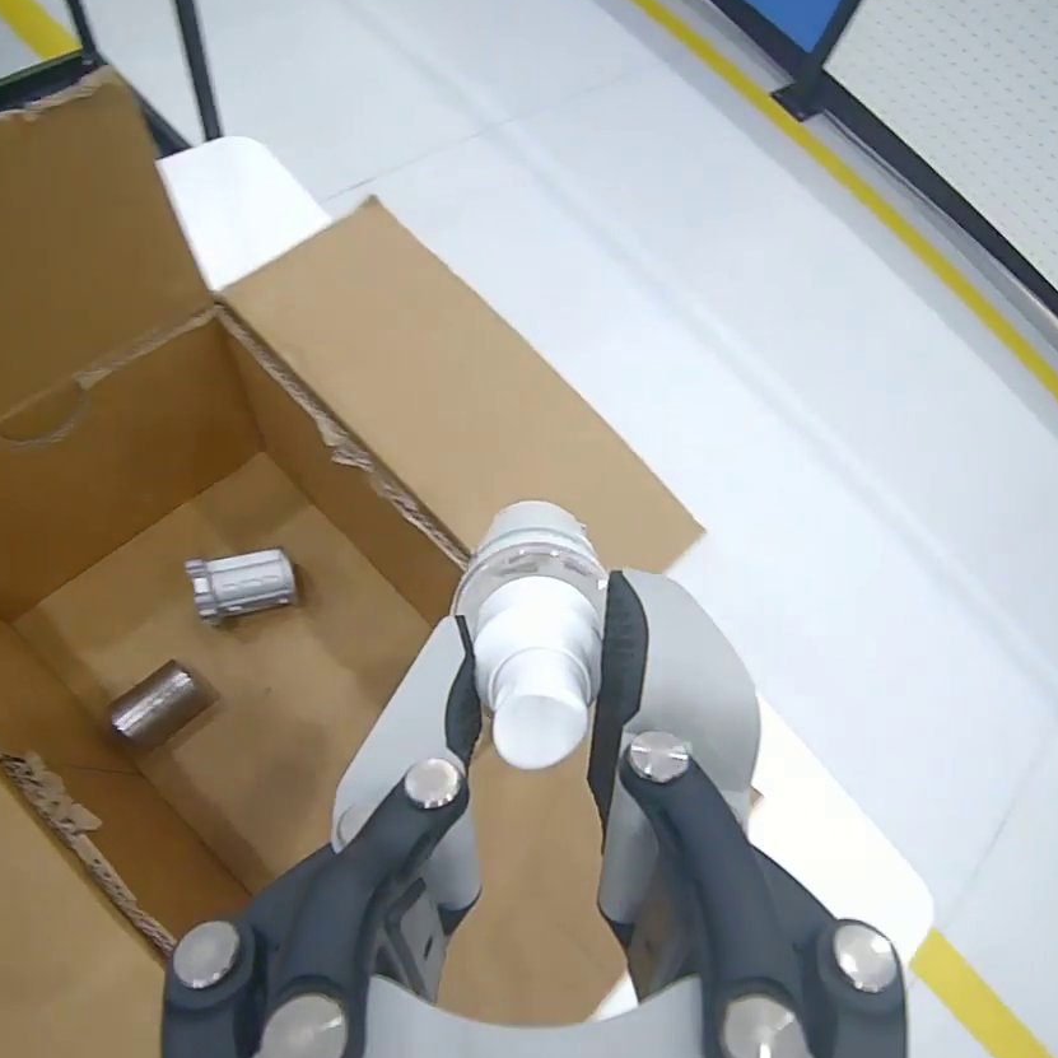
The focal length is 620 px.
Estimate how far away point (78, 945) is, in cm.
24.5
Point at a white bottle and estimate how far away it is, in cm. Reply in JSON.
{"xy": [530, 571], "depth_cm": 12.3}
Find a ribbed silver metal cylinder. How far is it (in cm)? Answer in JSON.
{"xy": [239, 585], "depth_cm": 41.4}
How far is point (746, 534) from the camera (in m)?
1.312
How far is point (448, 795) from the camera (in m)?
0.086
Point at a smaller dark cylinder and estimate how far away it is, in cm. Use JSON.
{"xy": [159, 705], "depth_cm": 38.9}
